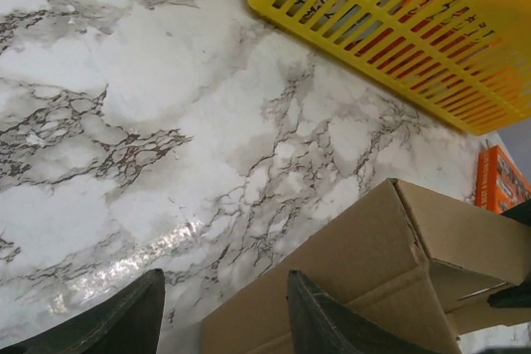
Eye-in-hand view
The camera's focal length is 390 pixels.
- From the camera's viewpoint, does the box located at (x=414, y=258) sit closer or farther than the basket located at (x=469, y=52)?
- Closer.
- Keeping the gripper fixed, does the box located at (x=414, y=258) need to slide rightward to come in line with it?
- Nope.
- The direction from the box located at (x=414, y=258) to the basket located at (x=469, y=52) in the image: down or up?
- Up.
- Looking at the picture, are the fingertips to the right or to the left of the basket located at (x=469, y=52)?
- Left.
